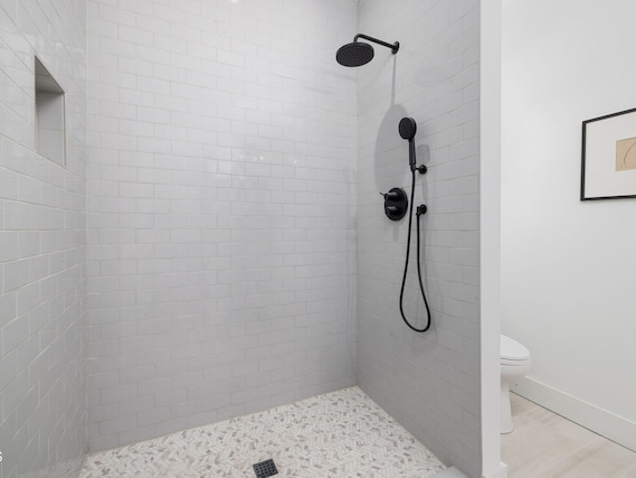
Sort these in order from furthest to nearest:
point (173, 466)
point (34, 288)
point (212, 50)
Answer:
point (212, 50), point (173, 466), point (34, 288)

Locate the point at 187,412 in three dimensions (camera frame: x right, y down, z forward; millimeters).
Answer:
(-798, 1060, 1818)

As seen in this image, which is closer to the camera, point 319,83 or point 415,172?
point 415,172

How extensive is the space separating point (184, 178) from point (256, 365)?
1.28 metres

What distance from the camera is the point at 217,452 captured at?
1.64 meters

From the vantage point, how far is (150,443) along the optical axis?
1.72m

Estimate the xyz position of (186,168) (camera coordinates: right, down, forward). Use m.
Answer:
(-0.79, -0.42, 1.78)

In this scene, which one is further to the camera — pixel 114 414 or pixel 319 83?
pixel 319 83

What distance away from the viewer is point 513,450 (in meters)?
1.67

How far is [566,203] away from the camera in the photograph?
2.03 metres

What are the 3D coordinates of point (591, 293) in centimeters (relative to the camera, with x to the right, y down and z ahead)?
(178, 35, 188)

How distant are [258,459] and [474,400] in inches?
45.3

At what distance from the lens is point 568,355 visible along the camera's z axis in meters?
1.99

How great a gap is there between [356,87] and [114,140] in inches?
64.9

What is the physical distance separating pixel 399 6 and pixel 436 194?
1.21 meters

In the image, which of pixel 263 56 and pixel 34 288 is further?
pixel 263 56

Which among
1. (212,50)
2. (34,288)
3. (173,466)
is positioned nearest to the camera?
(34,288)

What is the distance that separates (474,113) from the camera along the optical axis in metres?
1.34

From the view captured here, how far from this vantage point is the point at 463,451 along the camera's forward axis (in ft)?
4.69

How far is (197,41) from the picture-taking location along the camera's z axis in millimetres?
1797

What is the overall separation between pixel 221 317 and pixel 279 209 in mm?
792

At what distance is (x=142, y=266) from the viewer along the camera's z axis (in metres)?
1.71

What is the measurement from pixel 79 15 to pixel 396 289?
7.41 ft
